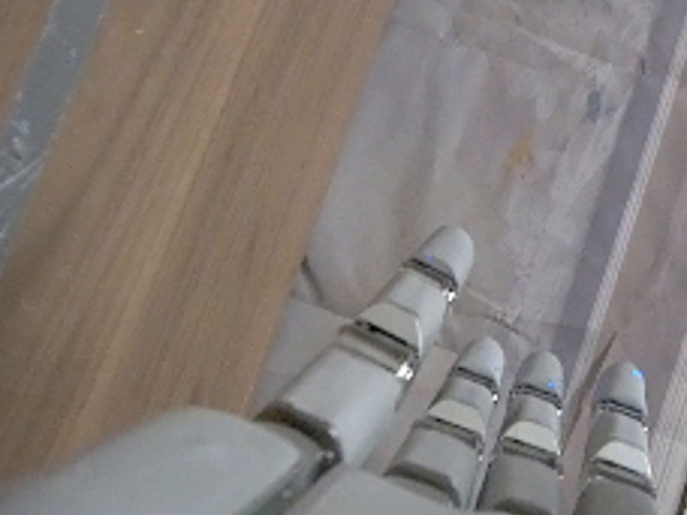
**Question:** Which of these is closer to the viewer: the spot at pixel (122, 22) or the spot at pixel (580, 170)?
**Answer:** The spot at pixel (122, 22).

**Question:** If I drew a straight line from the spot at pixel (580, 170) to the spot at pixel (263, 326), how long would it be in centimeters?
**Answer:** ~22.8 cm.

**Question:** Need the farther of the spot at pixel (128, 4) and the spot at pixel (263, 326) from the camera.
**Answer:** The spot at pixel (263, 326).

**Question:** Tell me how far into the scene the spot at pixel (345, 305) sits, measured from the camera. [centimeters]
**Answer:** ~47.1 cm.

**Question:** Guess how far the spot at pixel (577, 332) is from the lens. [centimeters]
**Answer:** ~42.7 cm.

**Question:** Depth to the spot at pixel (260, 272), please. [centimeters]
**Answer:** ~41.1 cm.

